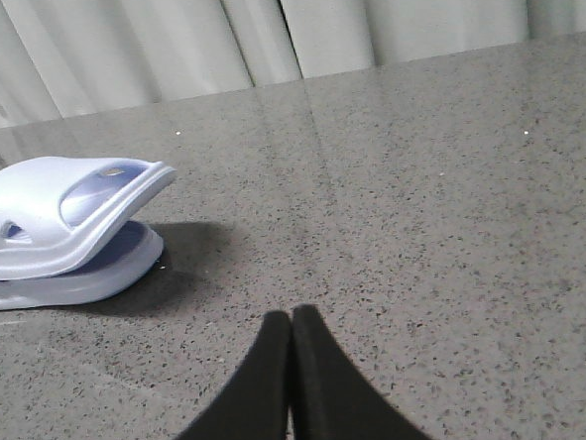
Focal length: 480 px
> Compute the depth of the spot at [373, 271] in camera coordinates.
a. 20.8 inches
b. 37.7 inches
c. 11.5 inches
c
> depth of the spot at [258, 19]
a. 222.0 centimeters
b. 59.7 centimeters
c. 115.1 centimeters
b
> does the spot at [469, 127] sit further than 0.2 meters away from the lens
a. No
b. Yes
b
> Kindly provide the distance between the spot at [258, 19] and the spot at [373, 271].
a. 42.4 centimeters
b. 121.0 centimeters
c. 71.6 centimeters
a
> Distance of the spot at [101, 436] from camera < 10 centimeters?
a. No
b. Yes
a
